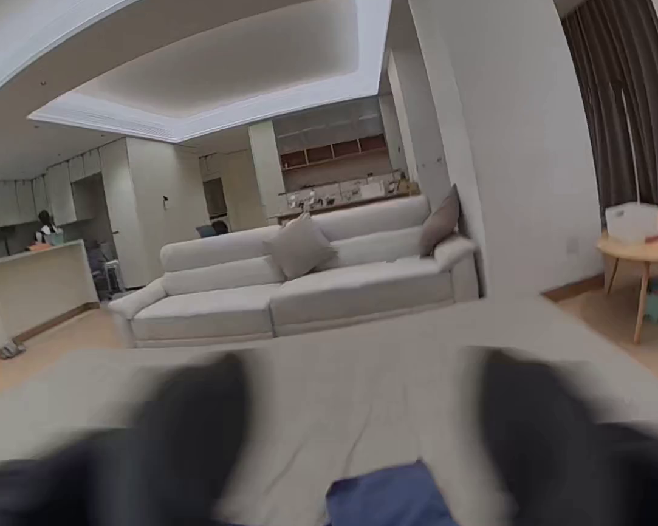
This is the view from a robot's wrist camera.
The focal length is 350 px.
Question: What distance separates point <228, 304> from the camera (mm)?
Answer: The camera is 2307 mm from point <228, 304>.

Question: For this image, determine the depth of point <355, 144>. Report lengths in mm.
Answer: Roughly 5501 mm.

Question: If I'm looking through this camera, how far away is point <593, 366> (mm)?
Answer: 589 mm.

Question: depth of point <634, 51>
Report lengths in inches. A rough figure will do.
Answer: I'd estimate 73 in.

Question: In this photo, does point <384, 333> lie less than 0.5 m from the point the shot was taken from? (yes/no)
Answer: No

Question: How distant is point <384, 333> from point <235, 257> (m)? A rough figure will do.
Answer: approx 1.95 m

